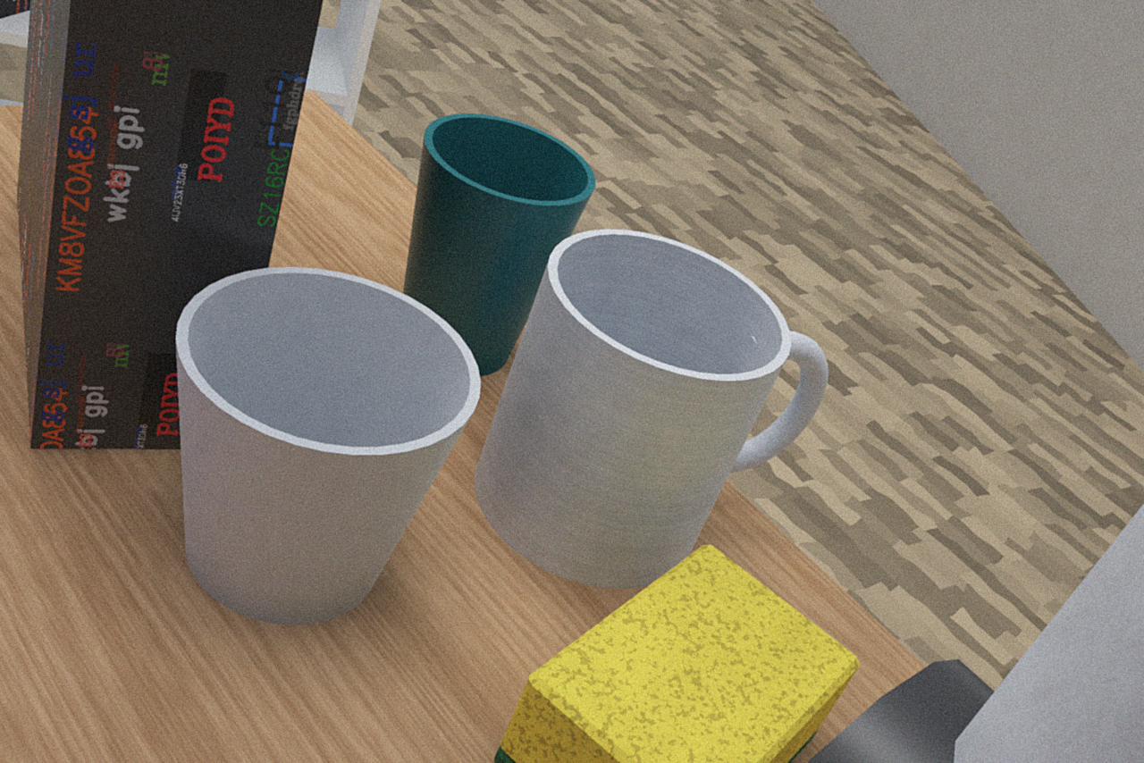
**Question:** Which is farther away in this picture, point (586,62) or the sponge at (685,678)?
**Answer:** point (586,62)

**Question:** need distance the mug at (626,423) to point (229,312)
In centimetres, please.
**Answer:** 12.2

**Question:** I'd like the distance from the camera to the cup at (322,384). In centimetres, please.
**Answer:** 40.4

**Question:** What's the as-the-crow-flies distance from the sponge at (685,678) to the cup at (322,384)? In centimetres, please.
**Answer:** 14.4

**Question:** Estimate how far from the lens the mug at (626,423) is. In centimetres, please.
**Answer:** 39.3

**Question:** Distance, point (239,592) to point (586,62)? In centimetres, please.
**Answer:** 322.3

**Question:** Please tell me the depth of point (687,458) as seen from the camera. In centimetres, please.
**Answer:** 40.3

